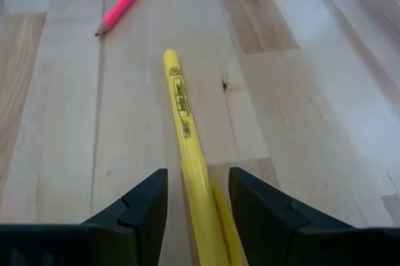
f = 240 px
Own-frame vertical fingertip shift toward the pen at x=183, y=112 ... up
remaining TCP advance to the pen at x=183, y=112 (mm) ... 33
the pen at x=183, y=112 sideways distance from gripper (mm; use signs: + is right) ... -7
